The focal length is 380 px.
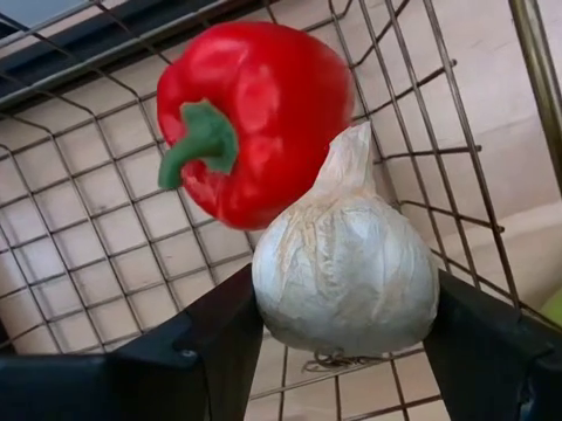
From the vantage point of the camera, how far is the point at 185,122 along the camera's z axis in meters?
0.157

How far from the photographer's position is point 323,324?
0.084 metres

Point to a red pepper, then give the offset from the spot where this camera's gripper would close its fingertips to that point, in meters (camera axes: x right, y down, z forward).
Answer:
[254, 117], offset (-0.029, -0.056, 0.039)

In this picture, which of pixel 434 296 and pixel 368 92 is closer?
pixel 434 296

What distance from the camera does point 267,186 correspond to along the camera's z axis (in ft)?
0.508

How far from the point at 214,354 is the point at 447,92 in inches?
7.48

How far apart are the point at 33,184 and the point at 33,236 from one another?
33 mm

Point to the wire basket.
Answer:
(74, 222)

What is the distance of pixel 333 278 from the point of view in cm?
8.2

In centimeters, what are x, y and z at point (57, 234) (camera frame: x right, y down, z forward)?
(-13.5, 1.5, 24.1)

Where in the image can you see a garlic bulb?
(344, 275)

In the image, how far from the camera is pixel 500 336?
0.063 metres

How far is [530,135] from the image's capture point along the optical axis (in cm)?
18.9

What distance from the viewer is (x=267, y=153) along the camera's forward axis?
0.493 feet

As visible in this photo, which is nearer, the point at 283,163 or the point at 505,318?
the point at 505,318

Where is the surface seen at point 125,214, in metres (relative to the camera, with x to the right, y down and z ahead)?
(-0.091, 0.002, 0.231)

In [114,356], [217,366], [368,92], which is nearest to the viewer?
[114,356]

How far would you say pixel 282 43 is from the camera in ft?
0.491

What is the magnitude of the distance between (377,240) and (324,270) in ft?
0.045
